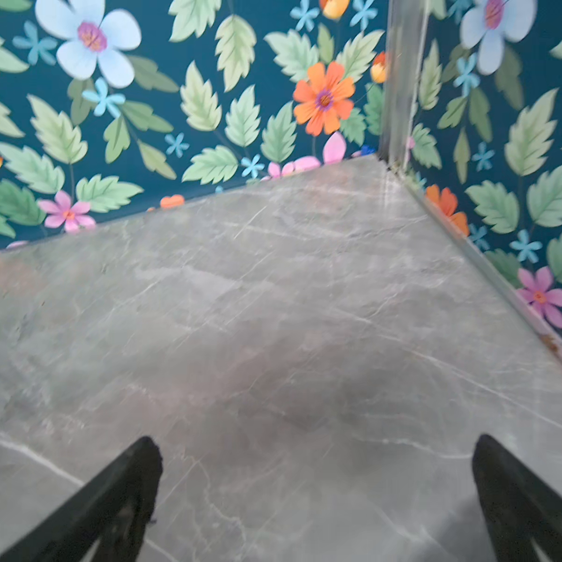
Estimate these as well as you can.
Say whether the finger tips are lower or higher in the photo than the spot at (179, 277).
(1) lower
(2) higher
1

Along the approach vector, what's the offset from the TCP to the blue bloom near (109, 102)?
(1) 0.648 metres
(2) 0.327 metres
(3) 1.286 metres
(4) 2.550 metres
2

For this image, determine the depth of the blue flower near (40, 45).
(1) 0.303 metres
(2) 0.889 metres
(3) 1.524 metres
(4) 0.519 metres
1

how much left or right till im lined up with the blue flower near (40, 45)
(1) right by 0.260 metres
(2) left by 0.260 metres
2

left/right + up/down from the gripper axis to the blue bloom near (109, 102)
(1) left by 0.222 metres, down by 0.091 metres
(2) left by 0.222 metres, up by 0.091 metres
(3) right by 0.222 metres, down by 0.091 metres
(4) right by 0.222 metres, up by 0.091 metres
2

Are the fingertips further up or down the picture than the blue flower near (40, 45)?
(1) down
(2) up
1

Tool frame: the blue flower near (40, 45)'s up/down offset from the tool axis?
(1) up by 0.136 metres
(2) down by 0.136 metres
1

